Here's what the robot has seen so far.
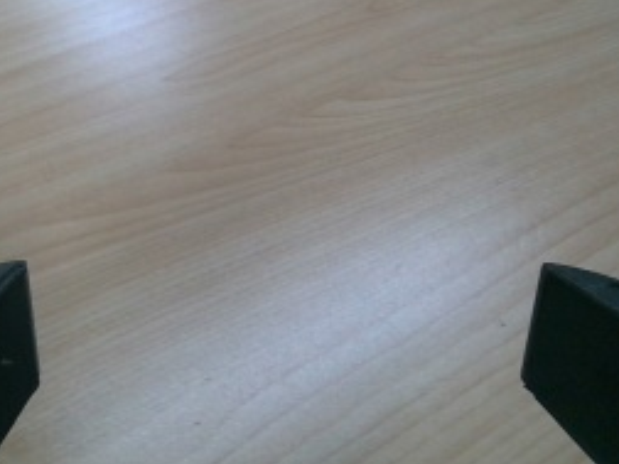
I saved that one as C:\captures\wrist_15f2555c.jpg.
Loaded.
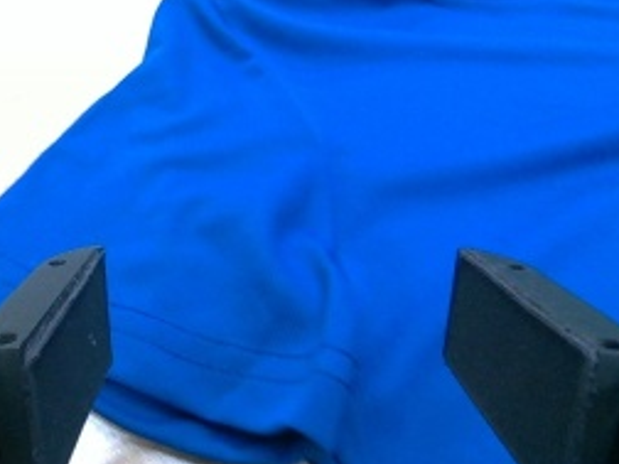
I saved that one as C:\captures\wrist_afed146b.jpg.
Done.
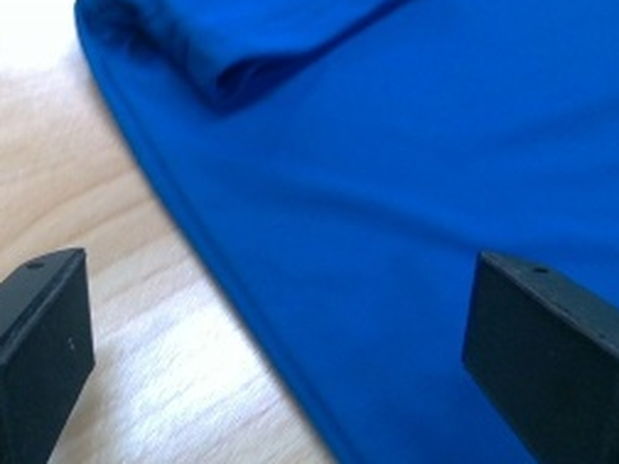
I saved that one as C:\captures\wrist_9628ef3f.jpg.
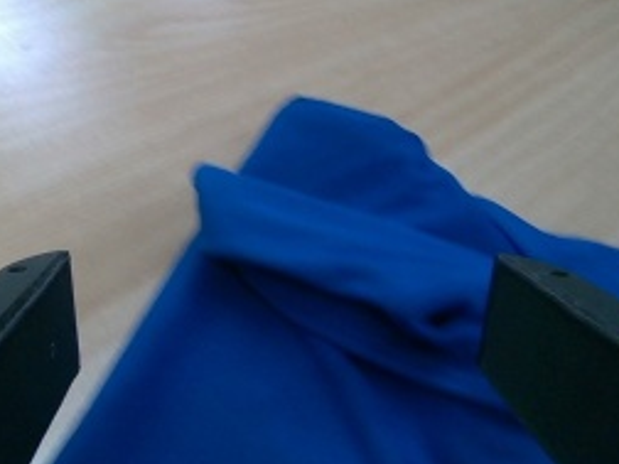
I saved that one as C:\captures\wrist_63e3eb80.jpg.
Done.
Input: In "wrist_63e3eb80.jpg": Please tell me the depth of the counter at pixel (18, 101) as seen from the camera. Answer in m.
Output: 0.185 meters
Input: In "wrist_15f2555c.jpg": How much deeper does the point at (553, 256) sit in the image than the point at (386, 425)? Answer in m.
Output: 0.045 meters
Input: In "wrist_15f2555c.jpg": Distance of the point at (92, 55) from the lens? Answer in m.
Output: 0.271 meters
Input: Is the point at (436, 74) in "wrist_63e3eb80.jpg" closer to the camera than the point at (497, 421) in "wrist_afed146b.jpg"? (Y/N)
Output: N
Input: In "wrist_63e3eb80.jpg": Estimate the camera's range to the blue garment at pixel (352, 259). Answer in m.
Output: 0.140 meters
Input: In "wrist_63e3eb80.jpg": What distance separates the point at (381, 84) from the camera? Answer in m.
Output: 0.222 meters
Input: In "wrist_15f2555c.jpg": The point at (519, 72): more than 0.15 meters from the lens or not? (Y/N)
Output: Y
